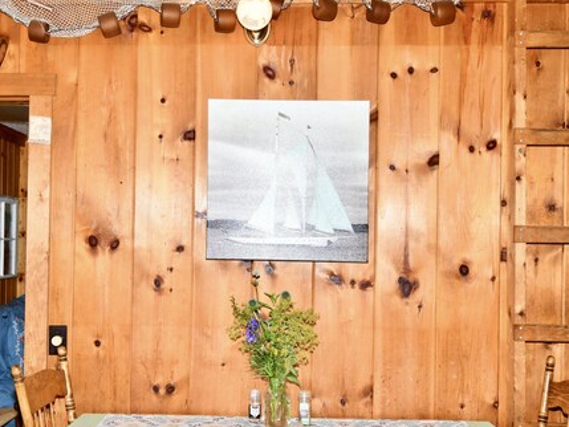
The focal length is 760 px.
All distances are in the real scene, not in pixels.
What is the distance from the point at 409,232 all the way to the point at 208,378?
2.73ft

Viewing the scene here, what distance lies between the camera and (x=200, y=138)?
2555 millimetres

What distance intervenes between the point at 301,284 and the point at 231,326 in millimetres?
276

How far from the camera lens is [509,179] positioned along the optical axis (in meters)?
2.55

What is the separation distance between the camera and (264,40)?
2.48m

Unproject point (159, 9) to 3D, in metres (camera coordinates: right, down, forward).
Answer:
(-0.40, -0.66, 2.44)

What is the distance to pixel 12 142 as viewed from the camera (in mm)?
5553

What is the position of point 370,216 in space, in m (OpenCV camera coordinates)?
(0.29, 0.01, 2.55)

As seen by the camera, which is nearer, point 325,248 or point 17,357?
point 325,248

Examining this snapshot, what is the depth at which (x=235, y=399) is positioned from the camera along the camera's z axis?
99.4 inches

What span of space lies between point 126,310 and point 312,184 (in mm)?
759

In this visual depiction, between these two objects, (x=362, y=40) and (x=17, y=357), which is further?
(x=17, y=357)

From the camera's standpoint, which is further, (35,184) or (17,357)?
(17,357)

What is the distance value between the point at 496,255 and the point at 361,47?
834mm

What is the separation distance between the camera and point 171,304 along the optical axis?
2539mm

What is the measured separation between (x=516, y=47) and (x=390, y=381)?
117cm

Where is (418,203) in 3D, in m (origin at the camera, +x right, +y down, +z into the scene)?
(0.45, -0.03, 2.56)

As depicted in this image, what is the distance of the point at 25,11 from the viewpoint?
2.32 metres

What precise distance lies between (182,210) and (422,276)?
33.0 inches

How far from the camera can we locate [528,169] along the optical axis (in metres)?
2.56

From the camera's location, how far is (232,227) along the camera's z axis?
8.25ft
